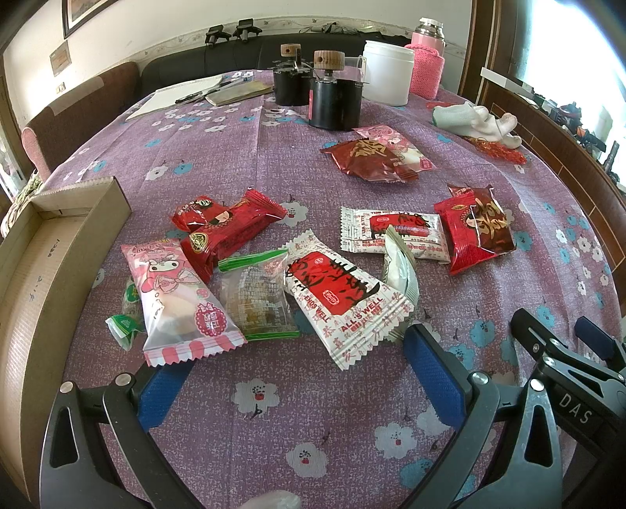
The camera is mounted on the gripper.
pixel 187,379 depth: 96 millimetres
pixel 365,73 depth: 283 millimetres
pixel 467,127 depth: 223 millimetres
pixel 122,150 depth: 245 millimetres
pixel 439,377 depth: 71 millimetres
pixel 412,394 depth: 91 millimetres
